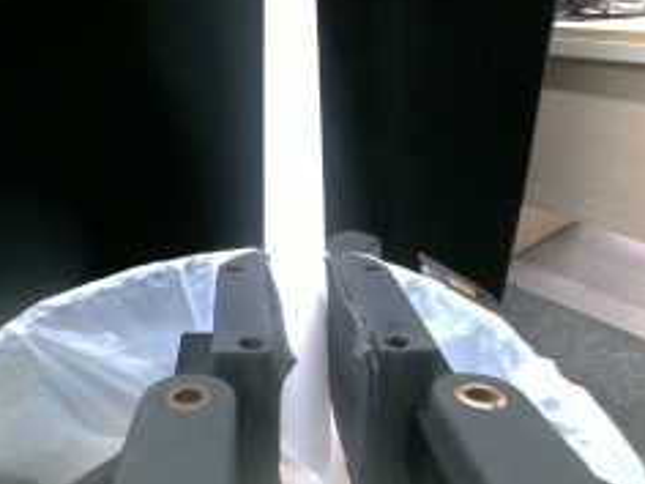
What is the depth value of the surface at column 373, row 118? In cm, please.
173.8 cm.
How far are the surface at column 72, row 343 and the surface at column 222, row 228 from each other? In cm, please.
129.1 cm.
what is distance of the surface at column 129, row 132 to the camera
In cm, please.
127.0 cm.
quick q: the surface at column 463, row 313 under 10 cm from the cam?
Nope.
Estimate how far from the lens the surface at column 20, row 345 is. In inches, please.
9.5 in.
